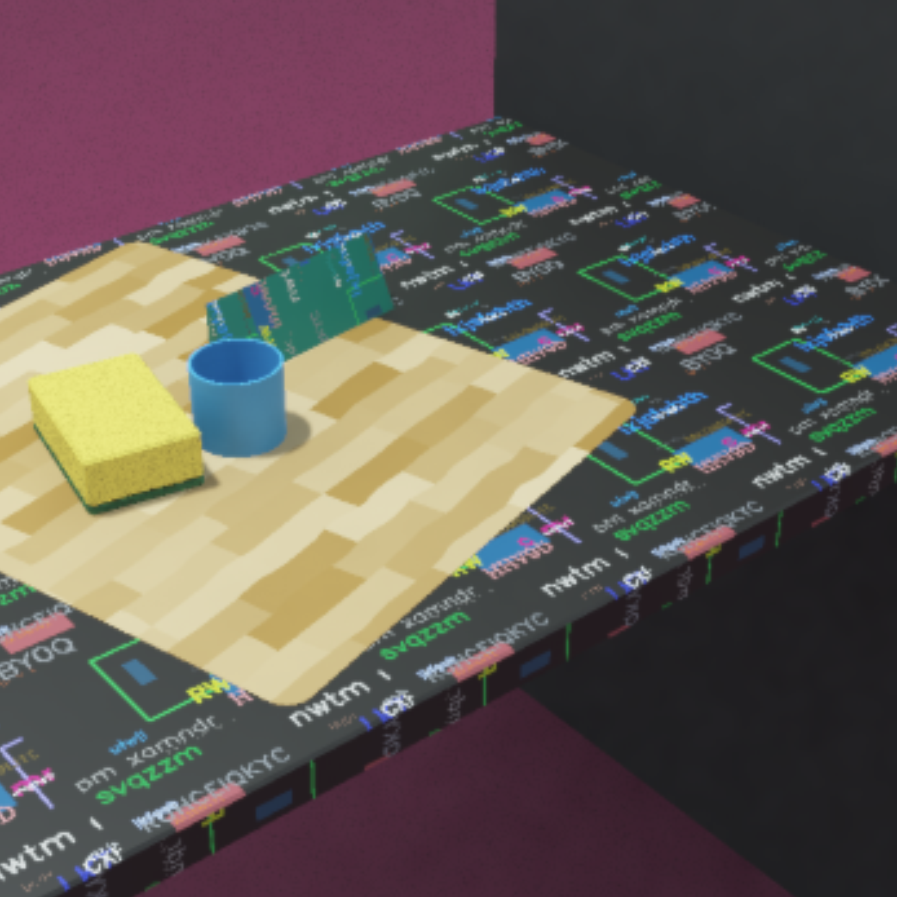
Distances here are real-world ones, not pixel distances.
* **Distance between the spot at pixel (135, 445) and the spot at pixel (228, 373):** 4.3 inches
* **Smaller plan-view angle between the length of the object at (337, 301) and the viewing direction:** 42°
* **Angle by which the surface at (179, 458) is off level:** 90°
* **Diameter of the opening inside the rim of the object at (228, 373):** 2.2 inches
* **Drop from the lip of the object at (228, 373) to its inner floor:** 1.8 inches
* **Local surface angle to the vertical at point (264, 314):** 25°
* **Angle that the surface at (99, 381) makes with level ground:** 0°
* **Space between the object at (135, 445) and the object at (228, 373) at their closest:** 0.5 inches
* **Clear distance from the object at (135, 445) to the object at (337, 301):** 2.2 inches
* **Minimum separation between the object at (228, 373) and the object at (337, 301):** 1.2 inches
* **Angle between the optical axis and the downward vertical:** 58°
